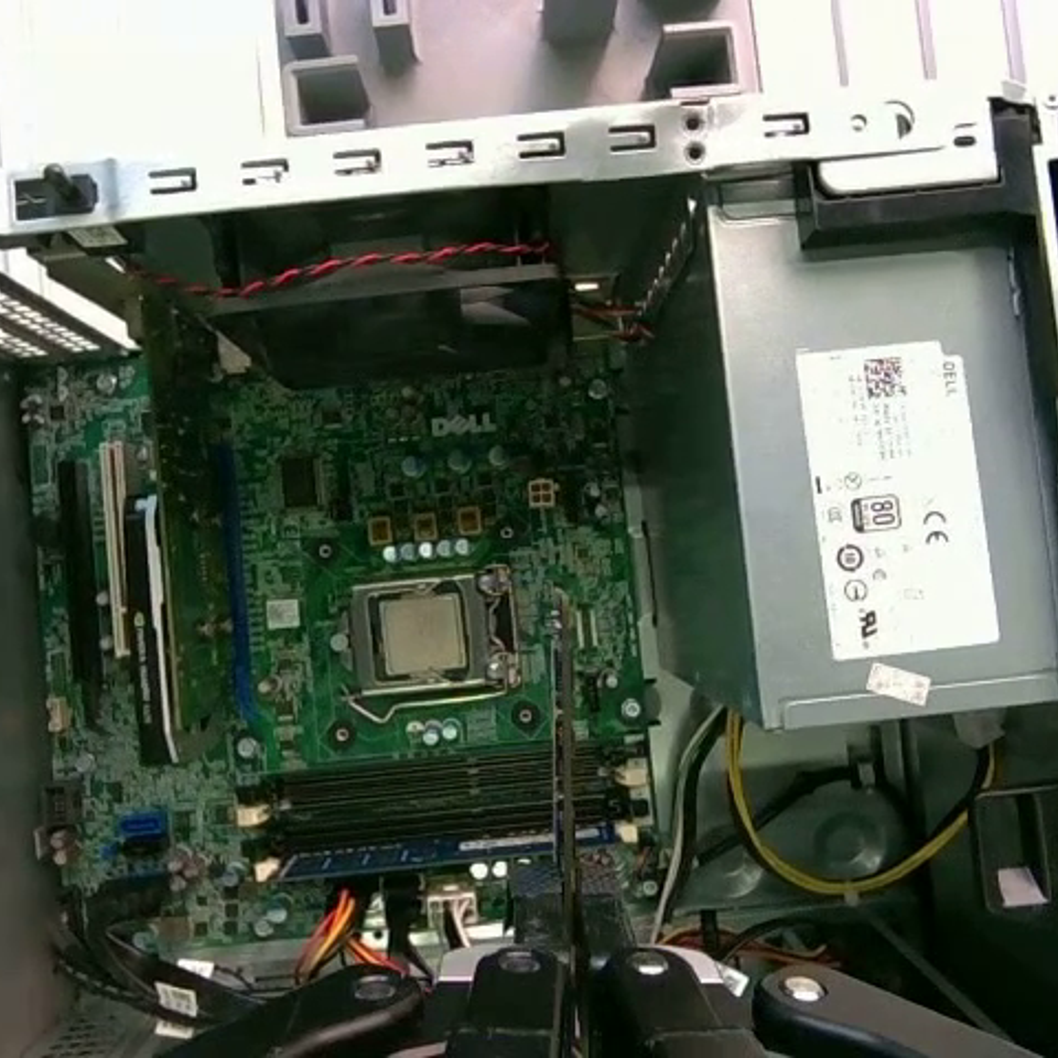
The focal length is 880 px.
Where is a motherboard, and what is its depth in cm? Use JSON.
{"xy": [320, 600], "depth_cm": 35.7}
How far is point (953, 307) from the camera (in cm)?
22.1
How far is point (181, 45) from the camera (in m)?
0.379
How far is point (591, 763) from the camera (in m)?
0.349
